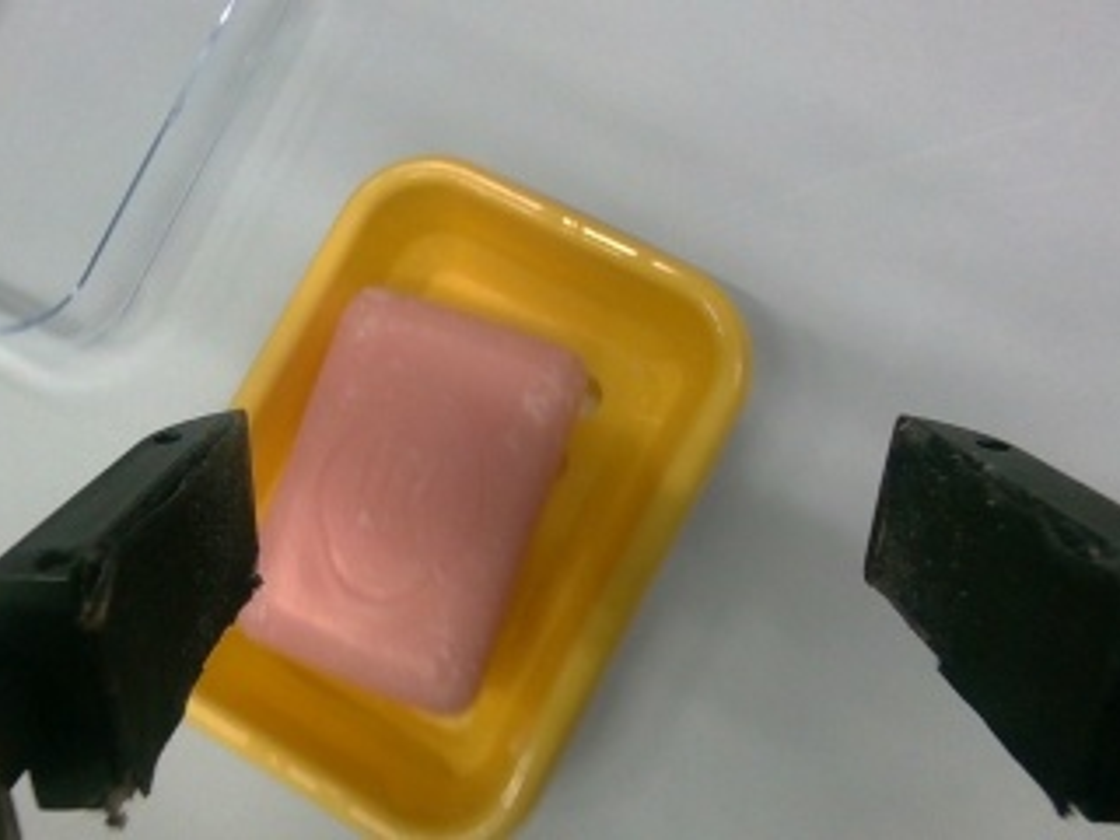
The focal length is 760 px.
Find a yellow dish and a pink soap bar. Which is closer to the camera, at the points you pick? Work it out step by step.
Yellow dish: pixel (446, 236), depth ≈ 17.5 cm
Pink soap bar: pixel (442, 411), depth ≈ 14.8 cm
Compare the depths: 14.8 < 17.5
Closer: pink soap bar
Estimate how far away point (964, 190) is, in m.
0.184
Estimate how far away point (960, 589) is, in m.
0.080
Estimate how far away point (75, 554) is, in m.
0.065
